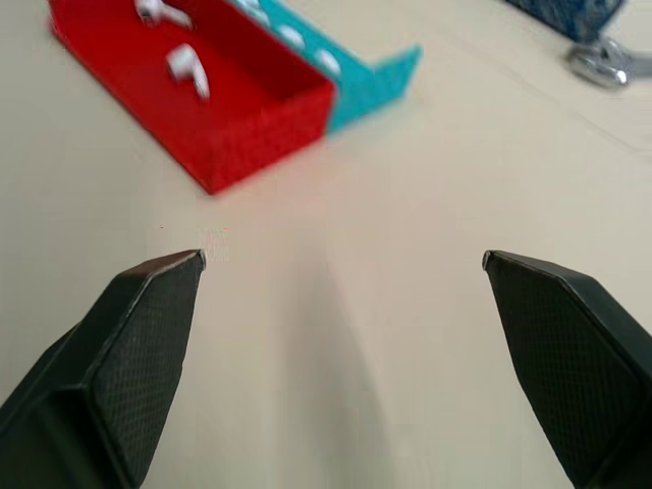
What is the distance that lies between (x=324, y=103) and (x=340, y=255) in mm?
80

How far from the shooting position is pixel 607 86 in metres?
0.36

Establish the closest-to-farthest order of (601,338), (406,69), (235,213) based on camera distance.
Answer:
(601,338) → (235,213) → (406,69)

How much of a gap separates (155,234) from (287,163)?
7.8cm

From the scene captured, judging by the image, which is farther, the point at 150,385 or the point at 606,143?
the point at 606,143

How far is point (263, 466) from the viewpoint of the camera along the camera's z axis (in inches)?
4.86

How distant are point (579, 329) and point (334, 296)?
10.8cm

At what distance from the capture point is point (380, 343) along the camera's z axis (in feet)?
0.52

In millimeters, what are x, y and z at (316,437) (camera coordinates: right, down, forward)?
(-1, 64, 132)

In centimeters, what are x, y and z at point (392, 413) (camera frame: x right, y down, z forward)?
(2.5, 6.0, 14.1)

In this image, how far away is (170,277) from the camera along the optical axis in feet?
0.26

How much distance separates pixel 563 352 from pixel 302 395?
0.09m

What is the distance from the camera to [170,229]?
173 millimetres

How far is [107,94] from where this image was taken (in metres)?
0.22

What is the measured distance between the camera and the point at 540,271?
7.8 cm

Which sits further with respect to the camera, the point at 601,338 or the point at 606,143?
the point at 606,143

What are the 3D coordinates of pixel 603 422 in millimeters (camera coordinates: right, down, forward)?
(43, 27, 61)

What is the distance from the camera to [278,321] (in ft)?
0.51

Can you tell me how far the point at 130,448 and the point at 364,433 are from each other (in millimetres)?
92

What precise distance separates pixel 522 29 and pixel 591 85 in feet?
0.33

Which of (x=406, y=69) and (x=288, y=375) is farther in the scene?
(x=406, y=69)

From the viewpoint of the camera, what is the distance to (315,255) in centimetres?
17.9

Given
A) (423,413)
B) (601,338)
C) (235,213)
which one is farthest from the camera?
(235,213)
